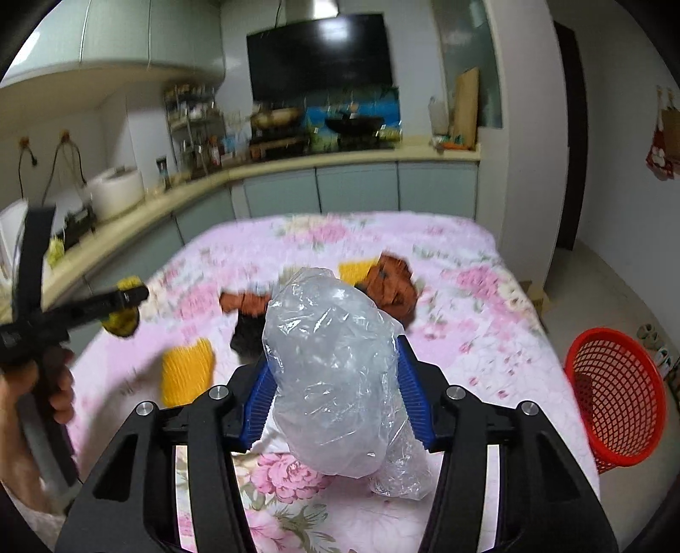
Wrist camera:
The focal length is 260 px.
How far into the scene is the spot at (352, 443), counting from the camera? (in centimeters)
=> Around 9.9 cm.
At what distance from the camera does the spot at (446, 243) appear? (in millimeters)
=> Around 431 mm.
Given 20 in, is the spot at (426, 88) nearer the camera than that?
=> No.
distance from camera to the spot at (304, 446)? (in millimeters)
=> Around 100 mm.
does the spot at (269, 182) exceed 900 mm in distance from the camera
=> Yes.
